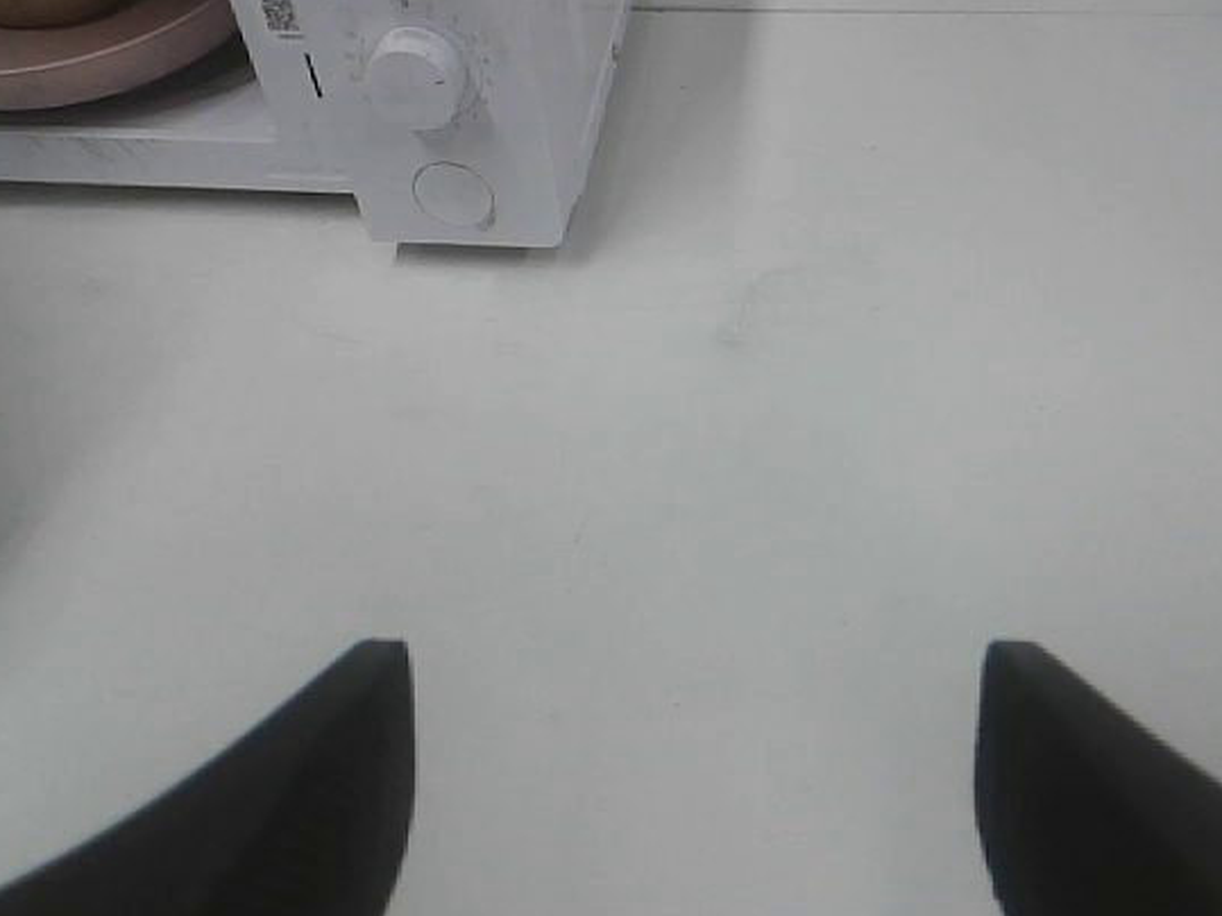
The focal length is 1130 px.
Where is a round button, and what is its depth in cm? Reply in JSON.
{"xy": [450, 189], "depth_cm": 50.6}
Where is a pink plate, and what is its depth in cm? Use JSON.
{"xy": [26, 69], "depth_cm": 51.3}
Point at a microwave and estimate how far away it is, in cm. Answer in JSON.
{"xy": [413, 69], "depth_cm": 44.4}
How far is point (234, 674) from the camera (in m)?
0.397
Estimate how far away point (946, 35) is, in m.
0.671
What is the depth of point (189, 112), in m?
0.553
